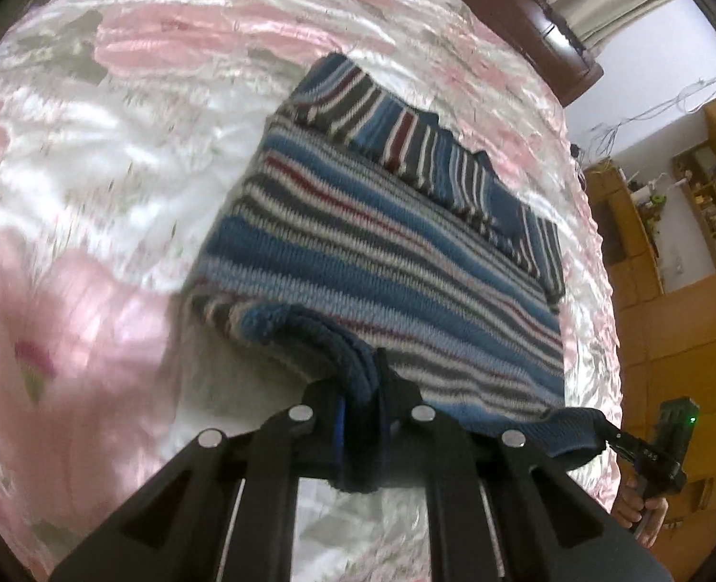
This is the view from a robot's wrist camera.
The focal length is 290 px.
> depth from camera for pixel (560, 393)
Measure in centimetres.
Approximately 36.2cm.
> Not the pixel distance, the real one: how far is pixel (227, 288) from pixel (348, 221)? Measure in centimetres.
It comes to 12.1cm.
> Where along the depth axis is pixel (145, 431), counting from the camera? Measure in centimetres.
Estimated at 12.1cm.
> Which of pixel (258, 176) or pixel (348, 221) is the shorter distance from the camera?
Pixel (258, 176) sits closer.
> Compute the norm of the vector from pixel (258, 176) to pixel (375, 528). Measure in centimetres.
29.2cm
> How far does the camera sit from pixel (112, 324)? Measure in centimetres.
Close to 12.5cm.
